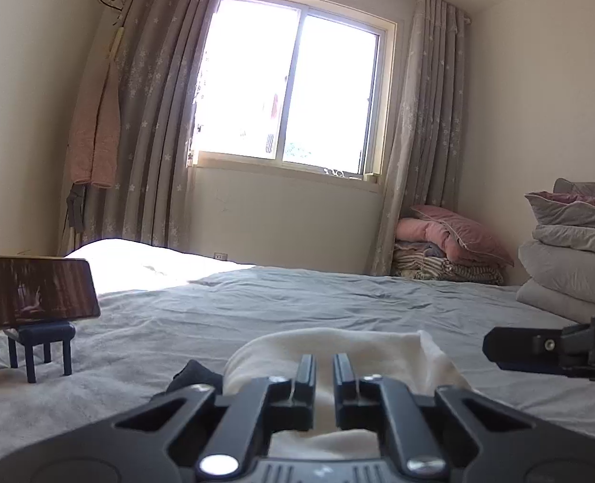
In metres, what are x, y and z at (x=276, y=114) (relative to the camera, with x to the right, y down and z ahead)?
(-0.148, -0.860, 2.289)

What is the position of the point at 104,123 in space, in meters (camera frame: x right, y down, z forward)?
(-1.035, -0.651, 1.626)

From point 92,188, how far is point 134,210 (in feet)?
0.96

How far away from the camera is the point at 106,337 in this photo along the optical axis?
413mm

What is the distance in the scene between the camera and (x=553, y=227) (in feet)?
3.42

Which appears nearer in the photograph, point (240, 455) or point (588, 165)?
point (240, 455)

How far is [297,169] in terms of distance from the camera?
2232 mm

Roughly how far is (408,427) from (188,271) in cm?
90.7

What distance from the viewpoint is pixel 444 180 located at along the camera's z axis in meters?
2.41

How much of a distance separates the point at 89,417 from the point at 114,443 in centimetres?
24.6

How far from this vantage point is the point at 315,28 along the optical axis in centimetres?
230.6

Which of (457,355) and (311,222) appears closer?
(457,355)

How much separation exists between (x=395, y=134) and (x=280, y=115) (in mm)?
790

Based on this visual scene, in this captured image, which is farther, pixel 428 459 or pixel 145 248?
pixel 145 248

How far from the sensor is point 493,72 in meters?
2.14

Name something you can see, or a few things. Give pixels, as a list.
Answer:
- wrinkled grey sheet (374,295)
- fleecy cream garment (337,348)

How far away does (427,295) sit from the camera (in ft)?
3.41

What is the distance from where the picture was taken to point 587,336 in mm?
98
